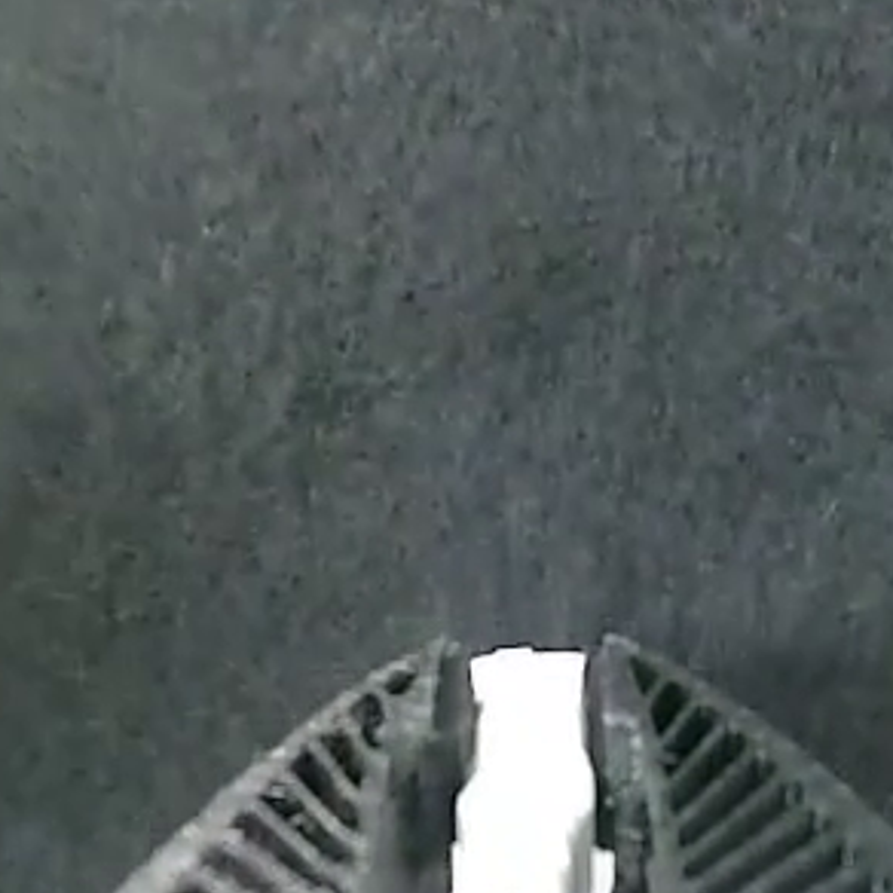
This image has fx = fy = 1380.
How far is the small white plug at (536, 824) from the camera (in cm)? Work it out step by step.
Real size ≈ 1.2 cm
Edge pixels: (458, 820), (595, 828)
Size in pixels = sqrt((595 - 458)^2 + (828 - 820)^2) = 137 px
Distance = focal length * real size / size in pixels = 1380 * 1.2 / 137 = 12.1 cm
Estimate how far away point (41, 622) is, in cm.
14.6
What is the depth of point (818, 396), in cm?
14.4
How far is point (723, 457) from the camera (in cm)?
14.4
